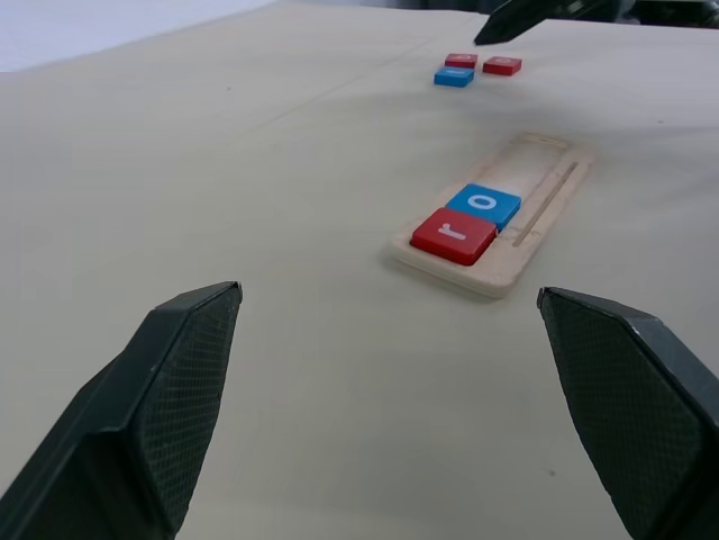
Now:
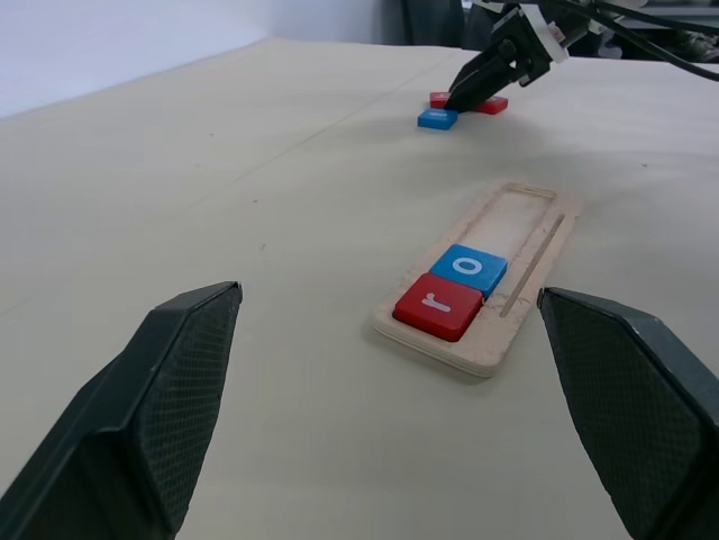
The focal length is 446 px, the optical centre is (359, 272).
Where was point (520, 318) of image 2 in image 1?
[533, 248]
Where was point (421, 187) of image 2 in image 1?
[437, 137]
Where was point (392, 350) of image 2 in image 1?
[409, 274]
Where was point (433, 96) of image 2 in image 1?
[450, 57]
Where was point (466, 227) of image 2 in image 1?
[482, 170]
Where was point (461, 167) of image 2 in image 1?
[476, 119]
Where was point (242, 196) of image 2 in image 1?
[260, 142]
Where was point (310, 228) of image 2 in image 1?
[328, 171]
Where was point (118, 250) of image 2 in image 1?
[142, 188]
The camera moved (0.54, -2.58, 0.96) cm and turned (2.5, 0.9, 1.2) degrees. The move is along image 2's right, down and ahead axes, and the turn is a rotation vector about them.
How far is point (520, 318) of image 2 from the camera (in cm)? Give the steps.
In image 1: (533, 248)
Lens distortion: small
Corrected for the turn = (533, 248) rotated by (-2.5, -0.9, -1.2) degrees = (524, 264)
Parallax in y = 264 − 318 = -54 px
Pixels from centre = 264 − 272 = -8 px
Depth = (focal length × move down − pixels from centre × move ahead) / parallax = (446 × (-2.58) − (-8) × 0.96) / (-54) = (-1150.68 − (-7.68)) / (-54) = -1143 / (-54) = 21.2 cm
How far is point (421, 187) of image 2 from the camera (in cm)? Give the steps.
In image 1: (437, 137)
Lens distortion: small
Corrected for the turn = (437, 137) rotated by (-2.5, -0.9, -1.2) degrees = (426, 157)
Parallax in y = 157 − 187 = -30 px
Pixels from centre = 157 − 272 = -115 px
Depth = (focal length × move down − pixels from centre × move ahead) / parallax = (446 × (-2.58) − (-115) × 0.96) / (-30) = (-1150.68 − (-110.4)) / (-30) = -1040.28 / (-30) = 34.7 cm
